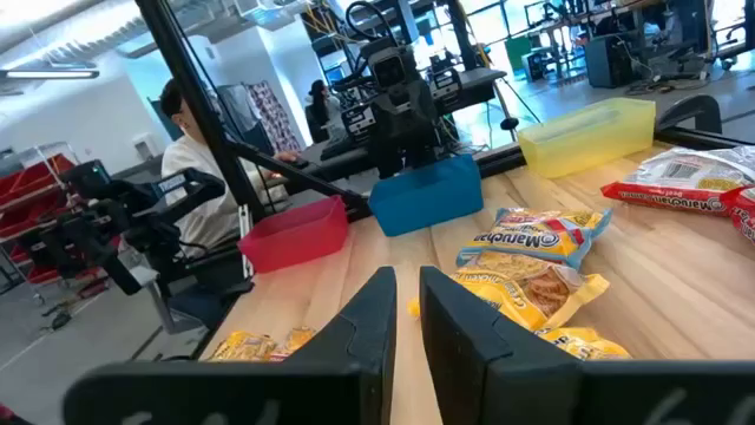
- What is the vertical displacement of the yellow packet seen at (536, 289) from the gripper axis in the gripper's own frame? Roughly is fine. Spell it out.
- down: one hundred fourteen millimetres
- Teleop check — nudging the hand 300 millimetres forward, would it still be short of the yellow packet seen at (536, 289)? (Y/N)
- N
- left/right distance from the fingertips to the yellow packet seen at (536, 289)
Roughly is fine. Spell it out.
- right: one hundred twenty-four millimetres
